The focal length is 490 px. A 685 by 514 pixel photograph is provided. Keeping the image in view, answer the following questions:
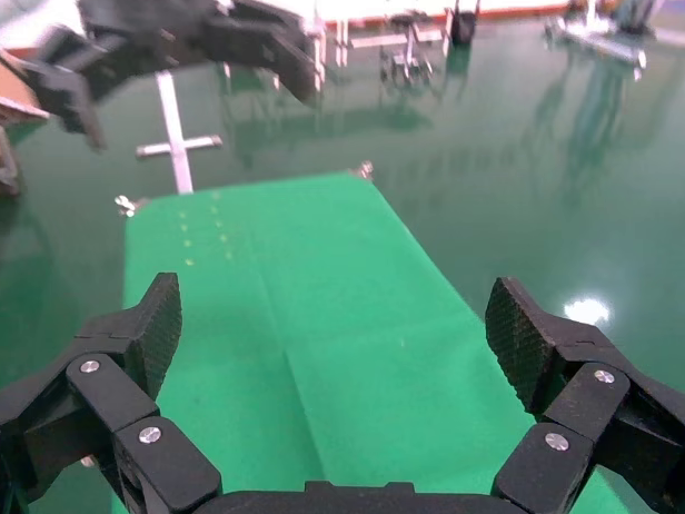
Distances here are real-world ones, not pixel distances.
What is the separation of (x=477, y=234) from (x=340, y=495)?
231.4cm

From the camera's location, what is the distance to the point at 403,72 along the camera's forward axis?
3911 mm

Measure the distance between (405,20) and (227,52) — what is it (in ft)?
14.390

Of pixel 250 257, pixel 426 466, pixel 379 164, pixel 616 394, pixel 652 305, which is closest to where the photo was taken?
pixel 616 394

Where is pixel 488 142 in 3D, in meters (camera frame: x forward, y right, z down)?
(2.979, 0.869, -0.683)

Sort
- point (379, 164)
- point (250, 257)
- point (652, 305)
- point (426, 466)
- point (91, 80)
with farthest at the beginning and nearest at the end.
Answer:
point (379, 164) > point (652, 305) > point (250, 257) > point (426, 466) > point (91, 80)

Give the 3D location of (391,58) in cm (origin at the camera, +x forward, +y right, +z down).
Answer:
(415.8, 41.1, -168.2)

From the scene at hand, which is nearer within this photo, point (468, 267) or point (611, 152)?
point (468, 267)

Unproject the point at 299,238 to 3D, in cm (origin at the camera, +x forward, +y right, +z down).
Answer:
(104.2, -9.4, -3.9)

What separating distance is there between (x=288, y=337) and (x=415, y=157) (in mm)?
2229

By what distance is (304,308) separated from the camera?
34.32 inches

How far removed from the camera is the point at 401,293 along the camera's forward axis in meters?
0.907

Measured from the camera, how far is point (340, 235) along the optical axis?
105.1 cm

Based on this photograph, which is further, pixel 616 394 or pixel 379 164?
pixel 379 164

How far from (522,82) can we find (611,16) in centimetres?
162.2

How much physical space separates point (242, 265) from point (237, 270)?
0.019 m

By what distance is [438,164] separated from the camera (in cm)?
279.8

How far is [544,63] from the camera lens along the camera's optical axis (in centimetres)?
394.6

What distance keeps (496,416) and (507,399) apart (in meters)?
0.039

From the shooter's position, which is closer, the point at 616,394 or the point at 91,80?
the point at 616,394

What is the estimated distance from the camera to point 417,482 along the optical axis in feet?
2.005

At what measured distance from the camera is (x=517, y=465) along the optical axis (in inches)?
3.10

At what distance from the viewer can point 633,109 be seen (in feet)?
10.700
